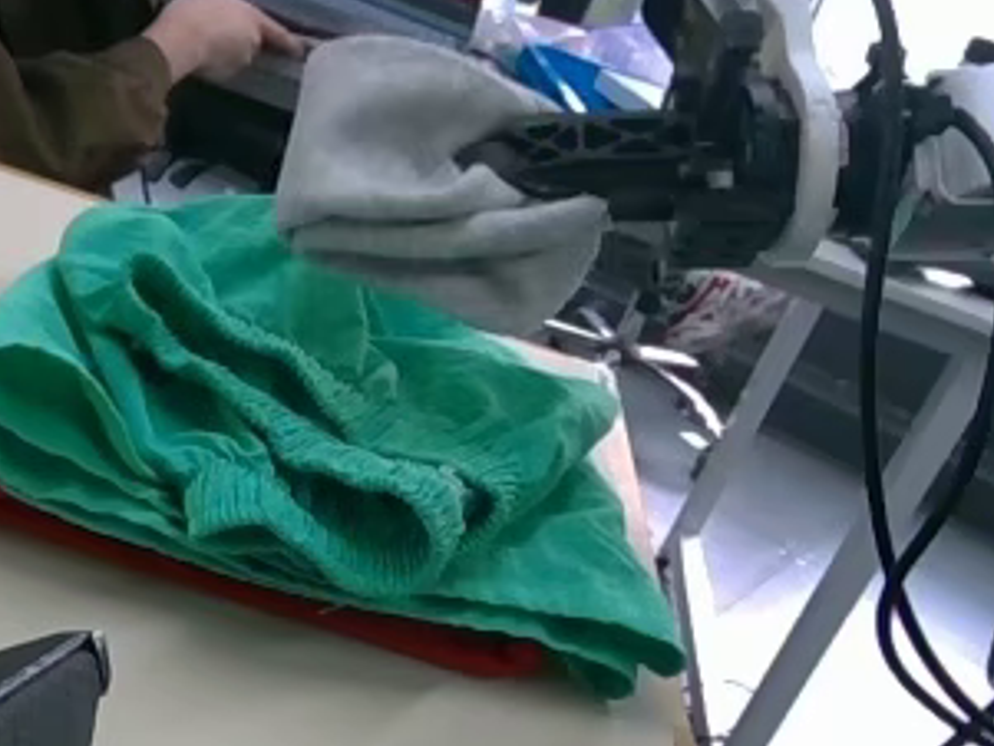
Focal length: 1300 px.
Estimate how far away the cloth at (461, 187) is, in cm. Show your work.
Physical size ≈ 11.2 cm
Edge pixels: (295, 120), (598, 242)
Size in the image = √((598 − 295)² + (242 − 120)²) = 327 px
Distance = focal length × physical size / size in the image = 1300 × 11.2 / 327 = 44.5 cm
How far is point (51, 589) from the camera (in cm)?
35.0
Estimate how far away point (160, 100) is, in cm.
93.6
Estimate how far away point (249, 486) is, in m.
0.371
